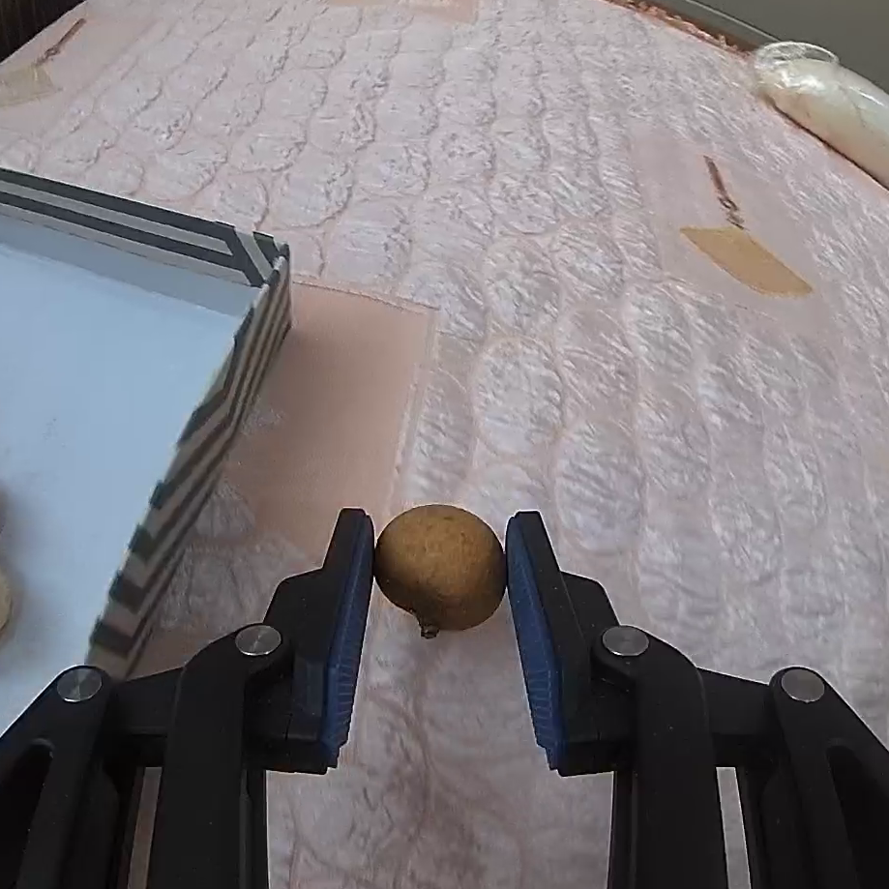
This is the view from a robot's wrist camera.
1. Can you see whether the tray at x=92, y=344 or the round brown fruit at x=441, y=567 is farther from the camera?
The tray
2. 4 cm: is the round brown fruit at x=441, y=567 wider than that?
Nope
